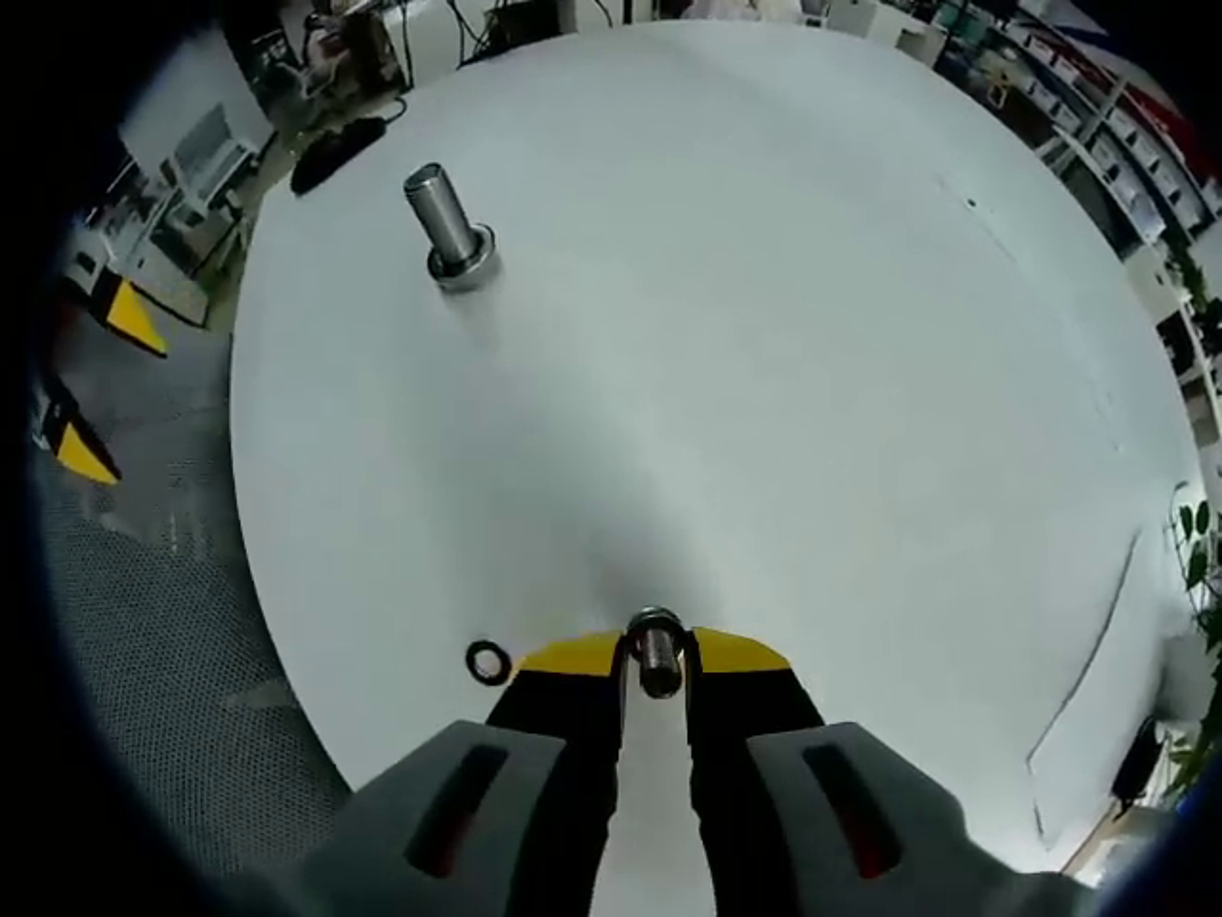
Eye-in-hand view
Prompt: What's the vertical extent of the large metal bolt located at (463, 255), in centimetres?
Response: 6.6 centimetres

